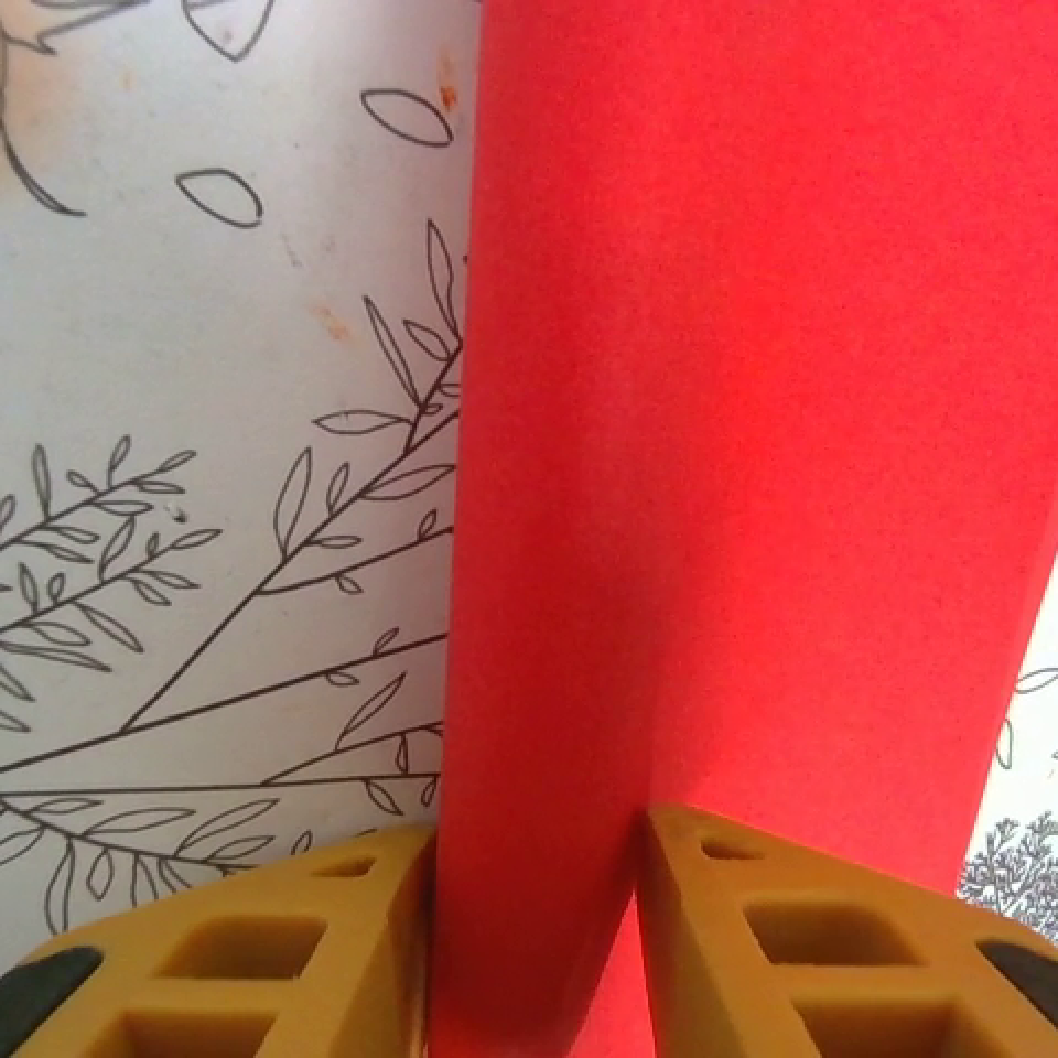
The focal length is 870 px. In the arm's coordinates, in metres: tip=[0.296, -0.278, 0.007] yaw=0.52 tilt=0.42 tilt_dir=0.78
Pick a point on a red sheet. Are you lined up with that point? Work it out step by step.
Red sheet: pixel (805, 254)
Spot straight below the gripper: (533, 852)
Gap right in the image ≈ 0.029 m
Gap up in the image ≈ 0.061 m
Image right, in the arm's axes = (cos(yaw), sin(yaw)) = (cos(0.52), sin(0.52)) = (0.868, 0.497)
Image up, in the arm's axes = (-sin(yaw), cos(yaw)) = (-0.497, 0.868)
Move = gap right × image right + gap up × image up = 0.029 × (0.868, 0.497) + 0.061 × (-0.497, 0.868) = (-0.005, 0.067) m
Goal = tip + move = (0.296, -0.278) + (-0.005, 0.067) = (0.291, -0.211) m
Length of the move = √((-0.005)² + 0.067²) = 0.067 m
Lined up (within 0.02 m)? 0.067 ≥ 0.02, so no
